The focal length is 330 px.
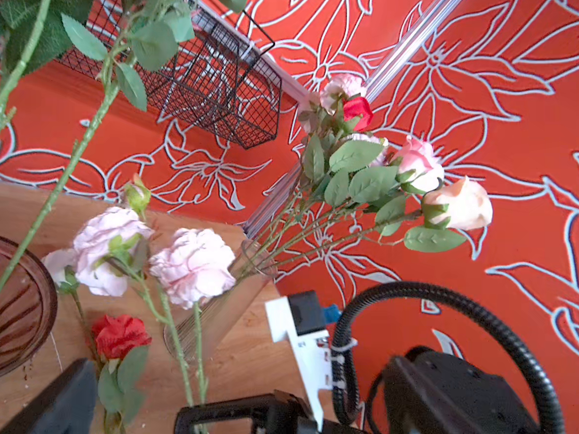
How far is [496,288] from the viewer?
28.48 inches

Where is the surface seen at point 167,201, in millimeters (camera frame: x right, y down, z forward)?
(-297, -37, 764)

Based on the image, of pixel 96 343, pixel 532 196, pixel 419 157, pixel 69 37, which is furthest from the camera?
pixel 532 196

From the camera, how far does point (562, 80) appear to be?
27.60 inches

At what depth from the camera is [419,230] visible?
0.400 meters

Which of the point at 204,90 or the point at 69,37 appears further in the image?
the point at 204,90

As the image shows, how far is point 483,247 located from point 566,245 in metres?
0.121

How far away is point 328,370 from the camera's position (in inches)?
11.26

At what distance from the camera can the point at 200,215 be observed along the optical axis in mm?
879

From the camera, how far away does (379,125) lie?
88.1 centimetres

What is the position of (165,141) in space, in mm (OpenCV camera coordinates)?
(-257, -147, 641)

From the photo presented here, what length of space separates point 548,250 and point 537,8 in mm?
461

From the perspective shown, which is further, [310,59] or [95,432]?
[310,59]

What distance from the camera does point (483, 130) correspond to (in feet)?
2.497

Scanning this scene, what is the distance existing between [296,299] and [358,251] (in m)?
0.604

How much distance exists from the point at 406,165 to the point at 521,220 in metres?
0.368

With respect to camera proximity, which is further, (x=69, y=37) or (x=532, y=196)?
(x=532, y=196)

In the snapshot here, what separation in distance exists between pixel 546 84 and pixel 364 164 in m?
0.496

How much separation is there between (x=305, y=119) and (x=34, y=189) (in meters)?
0.516

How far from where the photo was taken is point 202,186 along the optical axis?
0.801m

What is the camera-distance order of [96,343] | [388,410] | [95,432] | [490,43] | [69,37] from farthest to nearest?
[490,43], [96,343], [95,432], [69,37], [388,410]

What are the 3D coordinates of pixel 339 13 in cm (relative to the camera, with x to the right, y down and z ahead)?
(9.9, -39.2, 66.9)

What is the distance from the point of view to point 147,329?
51.3cm
